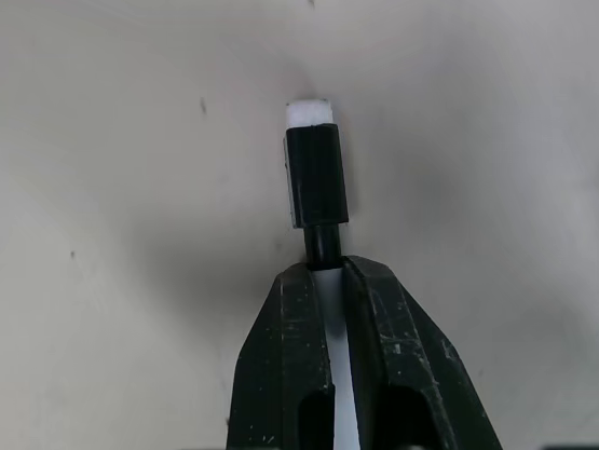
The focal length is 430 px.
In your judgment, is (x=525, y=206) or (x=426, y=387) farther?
(x=525, y=206)

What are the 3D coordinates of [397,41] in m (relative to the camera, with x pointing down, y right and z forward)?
(-0.044, 0.024, 0.103)

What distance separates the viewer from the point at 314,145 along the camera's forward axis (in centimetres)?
9.2

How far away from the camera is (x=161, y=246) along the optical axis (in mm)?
102

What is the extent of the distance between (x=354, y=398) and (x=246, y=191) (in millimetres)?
53

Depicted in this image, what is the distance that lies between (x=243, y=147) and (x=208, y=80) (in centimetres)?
1.8

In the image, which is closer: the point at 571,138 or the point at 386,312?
the point at 386,312

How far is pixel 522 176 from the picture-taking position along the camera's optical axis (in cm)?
10.8

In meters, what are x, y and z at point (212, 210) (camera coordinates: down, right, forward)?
(-0.003, -0.021, 0.103)

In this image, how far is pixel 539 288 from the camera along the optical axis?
11.0 centimetres

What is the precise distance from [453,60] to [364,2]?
2.6cm

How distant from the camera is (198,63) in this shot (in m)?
0.10

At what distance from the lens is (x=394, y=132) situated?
105 millimetres

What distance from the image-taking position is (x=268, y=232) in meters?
0.10

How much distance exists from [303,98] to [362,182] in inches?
0.98

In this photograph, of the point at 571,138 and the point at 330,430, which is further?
the point at 571,138

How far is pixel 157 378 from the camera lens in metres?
0.10

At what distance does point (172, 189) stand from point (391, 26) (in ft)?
0.22

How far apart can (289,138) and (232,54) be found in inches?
1.01

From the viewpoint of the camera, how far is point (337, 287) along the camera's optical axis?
0.306 feet

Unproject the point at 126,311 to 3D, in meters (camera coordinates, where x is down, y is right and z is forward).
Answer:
(0.021, -0.042, 0.102)
